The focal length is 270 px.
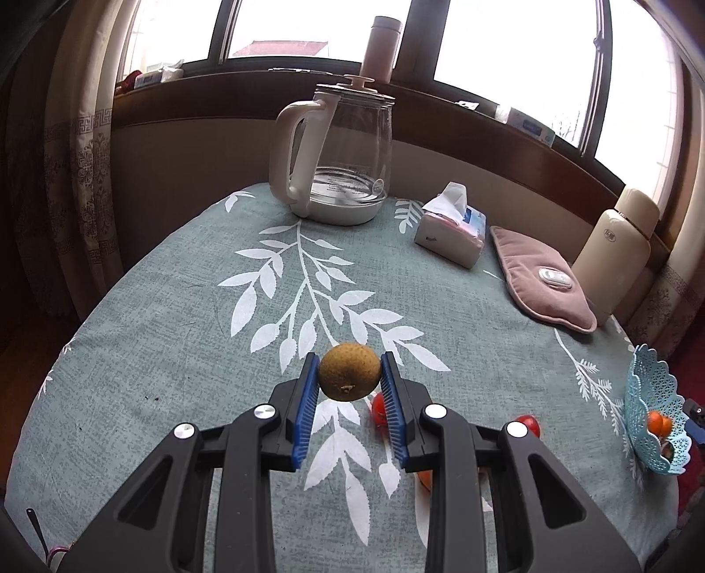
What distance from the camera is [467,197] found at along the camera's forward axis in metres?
0.52

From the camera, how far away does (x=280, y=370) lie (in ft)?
0.58

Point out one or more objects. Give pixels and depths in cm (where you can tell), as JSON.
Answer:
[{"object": "cream thermos", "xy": [617, 240]}, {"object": "round brown fruit", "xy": [349, 373], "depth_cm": 10.5}, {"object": "glass kettle", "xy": [342, 152]}, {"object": "round table", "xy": [154, 335], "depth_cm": 16.4}, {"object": "tissue pack", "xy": [452, 232], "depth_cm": 32.9}, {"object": "flat pink cushion", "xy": [540, 280], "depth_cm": 31.1}]

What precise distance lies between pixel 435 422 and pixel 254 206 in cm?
34.4

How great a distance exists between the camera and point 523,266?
0.33 metres

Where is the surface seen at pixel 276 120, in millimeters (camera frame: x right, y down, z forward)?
(-79, -184, 245)

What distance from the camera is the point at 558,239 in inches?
20.50

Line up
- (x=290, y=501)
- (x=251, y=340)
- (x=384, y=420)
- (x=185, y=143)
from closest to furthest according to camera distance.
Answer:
(x=290, y=501) → (x=384, y=420) → (x=251, y=340) → (x=185, y=143)

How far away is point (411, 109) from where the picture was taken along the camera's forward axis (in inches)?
17.07

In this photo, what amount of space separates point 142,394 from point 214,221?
220 mm

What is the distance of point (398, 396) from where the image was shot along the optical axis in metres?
0.09

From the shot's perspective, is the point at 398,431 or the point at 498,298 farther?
the point at 498,298

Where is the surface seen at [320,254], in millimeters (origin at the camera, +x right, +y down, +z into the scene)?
(-31, -38, 287)

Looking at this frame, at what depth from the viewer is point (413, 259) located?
12.48 inches

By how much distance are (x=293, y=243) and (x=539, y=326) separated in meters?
0.31

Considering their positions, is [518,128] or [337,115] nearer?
[337,115]

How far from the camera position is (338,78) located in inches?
16.28

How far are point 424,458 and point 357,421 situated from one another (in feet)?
0.35
